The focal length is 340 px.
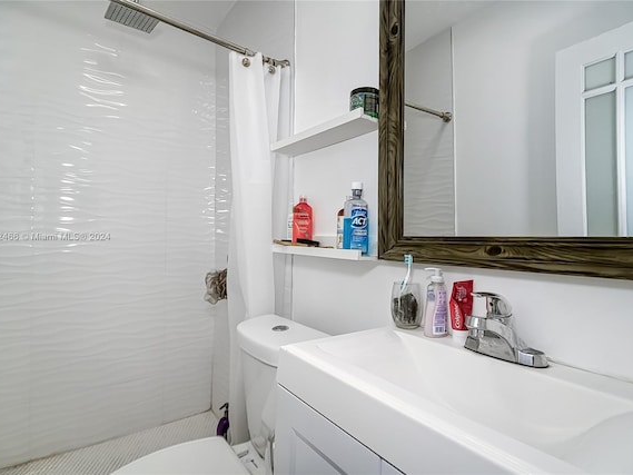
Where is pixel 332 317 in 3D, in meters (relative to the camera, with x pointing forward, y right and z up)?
(1.21, 0.06, -0.29)

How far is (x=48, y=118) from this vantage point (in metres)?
1.61

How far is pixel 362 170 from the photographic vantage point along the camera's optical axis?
1.11 metres

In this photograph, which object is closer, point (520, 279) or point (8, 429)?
point (520, 279)

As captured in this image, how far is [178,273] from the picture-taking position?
1.94 meters

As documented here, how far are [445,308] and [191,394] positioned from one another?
5.71 feet

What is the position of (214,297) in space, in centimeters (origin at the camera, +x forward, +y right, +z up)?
(199, -60, -35)

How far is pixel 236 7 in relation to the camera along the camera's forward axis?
1.90 m

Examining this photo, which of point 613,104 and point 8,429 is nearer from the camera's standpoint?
point 613,104

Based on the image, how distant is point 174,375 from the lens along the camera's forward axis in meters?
1.93

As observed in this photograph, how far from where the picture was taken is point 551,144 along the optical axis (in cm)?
66

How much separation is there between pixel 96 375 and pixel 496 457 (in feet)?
6.32

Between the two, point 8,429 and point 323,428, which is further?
point 8,429

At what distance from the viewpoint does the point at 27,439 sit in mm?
1563

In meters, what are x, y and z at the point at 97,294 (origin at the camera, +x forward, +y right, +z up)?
(1.72, -1.10, -0.28)

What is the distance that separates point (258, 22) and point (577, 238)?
1720mm

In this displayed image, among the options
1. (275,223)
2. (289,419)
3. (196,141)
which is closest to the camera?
(289,419)

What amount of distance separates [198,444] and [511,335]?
100cm

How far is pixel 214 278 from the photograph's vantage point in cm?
199

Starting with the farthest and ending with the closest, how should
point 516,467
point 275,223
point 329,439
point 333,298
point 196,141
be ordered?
point 196,141, point 275,223, point 333,298, point 329,439, point 516,467

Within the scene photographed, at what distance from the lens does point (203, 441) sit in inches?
43.8

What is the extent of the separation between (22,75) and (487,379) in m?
2.15

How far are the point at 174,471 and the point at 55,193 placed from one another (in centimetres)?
138
